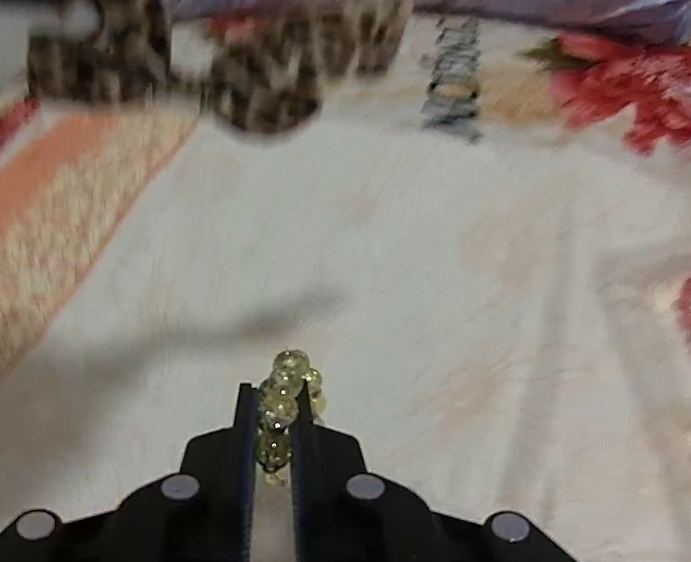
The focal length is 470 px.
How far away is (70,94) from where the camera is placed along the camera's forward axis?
0.11 meters

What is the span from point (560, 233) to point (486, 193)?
2.05 inches

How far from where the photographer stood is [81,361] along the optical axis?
0.23 meters

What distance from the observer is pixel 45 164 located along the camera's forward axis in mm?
357

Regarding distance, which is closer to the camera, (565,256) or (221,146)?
(565,256)

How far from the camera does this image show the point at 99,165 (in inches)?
13.58

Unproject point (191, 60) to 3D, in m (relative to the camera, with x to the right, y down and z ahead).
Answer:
(-0.167, -0.251, 0.466)

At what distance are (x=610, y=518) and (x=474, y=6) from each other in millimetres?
496

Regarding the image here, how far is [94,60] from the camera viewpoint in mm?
104

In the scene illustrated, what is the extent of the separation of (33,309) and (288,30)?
0.26 meters

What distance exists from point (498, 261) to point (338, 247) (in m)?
0.09

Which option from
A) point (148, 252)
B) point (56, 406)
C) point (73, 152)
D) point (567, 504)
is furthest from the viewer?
point (73, 152)

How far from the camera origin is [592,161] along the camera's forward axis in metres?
0.26

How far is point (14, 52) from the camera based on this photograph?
22.80 inches

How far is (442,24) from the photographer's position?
0.45 metres

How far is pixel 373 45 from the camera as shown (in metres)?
0.12

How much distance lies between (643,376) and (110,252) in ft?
1.05

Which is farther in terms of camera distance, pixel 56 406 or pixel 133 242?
pixel 133 242

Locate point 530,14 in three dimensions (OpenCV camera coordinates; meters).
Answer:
(0.212, -0.286, 0.422)

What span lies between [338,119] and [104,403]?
0.25 m

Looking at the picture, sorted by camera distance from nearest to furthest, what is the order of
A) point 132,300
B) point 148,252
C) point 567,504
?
point 567,504
point 132,300
point 148,252

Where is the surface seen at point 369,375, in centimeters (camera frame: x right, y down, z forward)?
(1.2, 4.3, 21.2)
